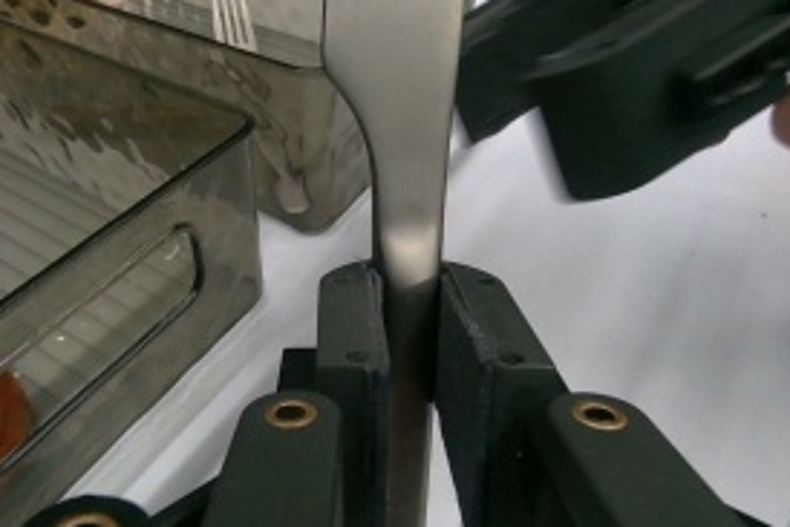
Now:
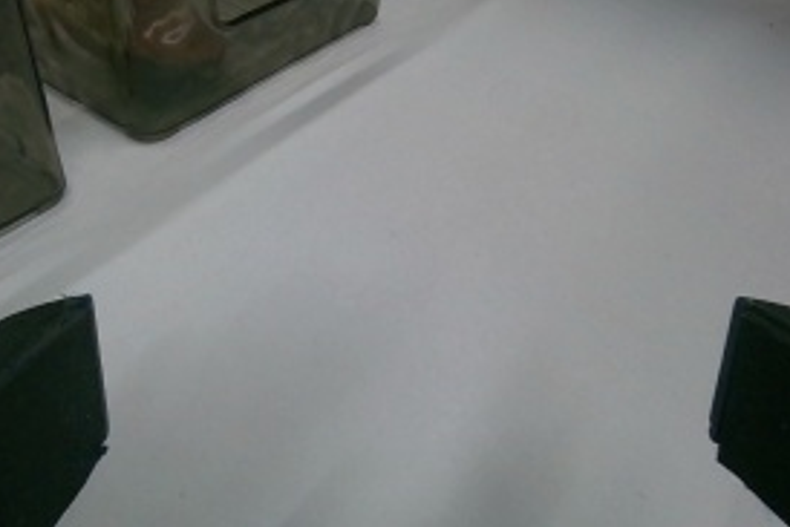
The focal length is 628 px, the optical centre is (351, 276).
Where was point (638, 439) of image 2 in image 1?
out of view
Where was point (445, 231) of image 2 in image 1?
out of view
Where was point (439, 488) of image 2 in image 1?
out of view
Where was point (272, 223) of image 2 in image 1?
out of view
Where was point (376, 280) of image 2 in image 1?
out of view
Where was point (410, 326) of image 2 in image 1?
out of view
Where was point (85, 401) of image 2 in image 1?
on the gripper
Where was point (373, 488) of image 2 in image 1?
out of view
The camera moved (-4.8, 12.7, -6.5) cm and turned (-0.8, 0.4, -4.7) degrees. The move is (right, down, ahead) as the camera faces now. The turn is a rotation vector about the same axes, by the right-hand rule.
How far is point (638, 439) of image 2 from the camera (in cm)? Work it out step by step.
Match in image 1: out of view, so can't triangulate
Depth ≈ 16.3 cm
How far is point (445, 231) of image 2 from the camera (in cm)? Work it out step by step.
Match in image 1: out of view, so can't triangulate
Depth ≈ 20.9 cm
